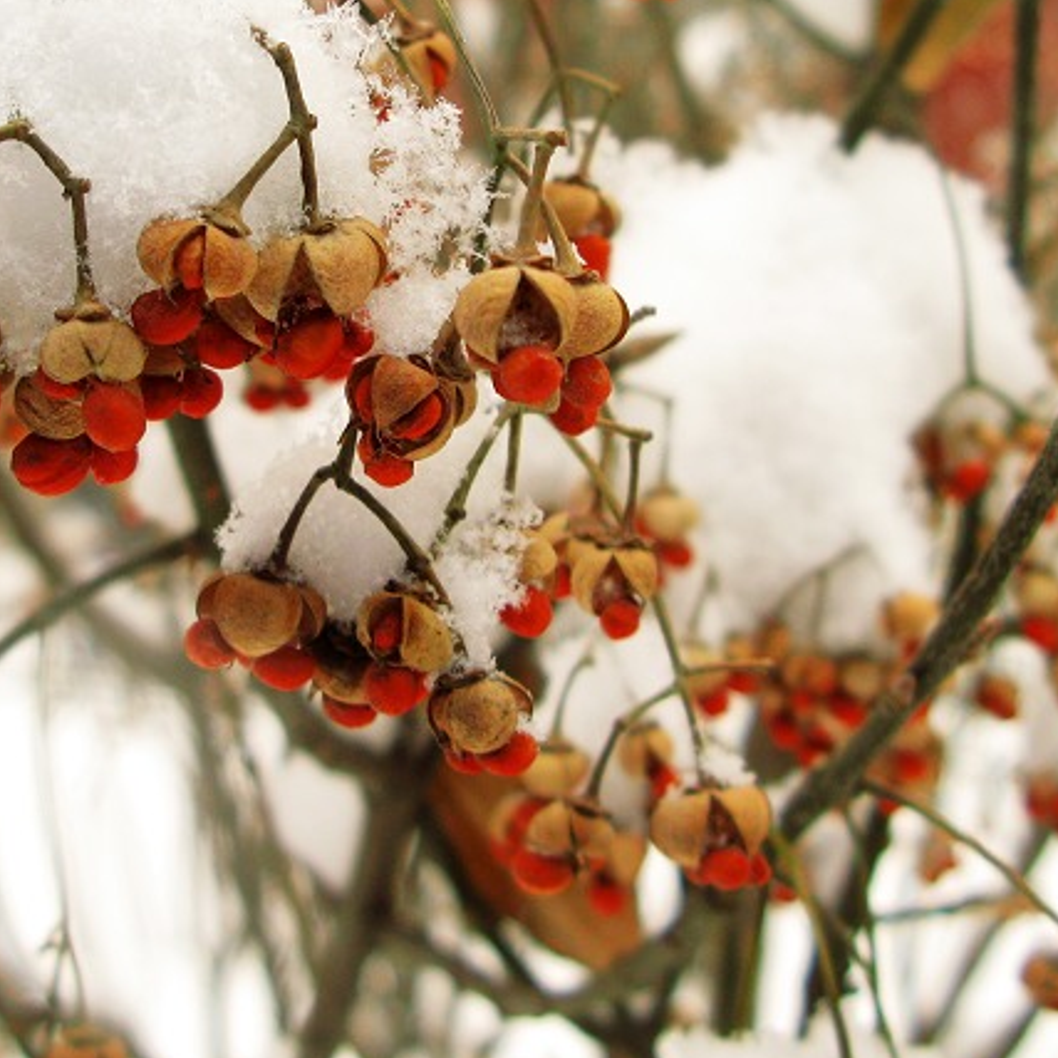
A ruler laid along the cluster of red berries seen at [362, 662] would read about 1 inch.
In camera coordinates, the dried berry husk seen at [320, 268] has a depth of 5 inches.
